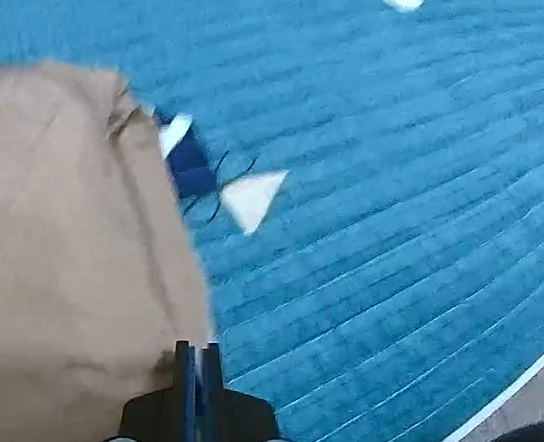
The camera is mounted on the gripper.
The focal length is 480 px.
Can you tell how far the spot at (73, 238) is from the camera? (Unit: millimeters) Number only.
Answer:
145
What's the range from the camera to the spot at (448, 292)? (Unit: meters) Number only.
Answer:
0.214
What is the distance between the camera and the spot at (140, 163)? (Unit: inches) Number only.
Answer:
6.8
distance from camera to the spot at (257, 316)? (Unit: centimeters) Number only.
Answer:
18.9
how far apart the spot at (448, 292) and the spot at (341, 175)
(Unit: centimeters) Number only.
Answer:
7.6
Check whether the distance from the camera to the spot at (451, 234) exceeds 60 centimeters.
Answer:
No.
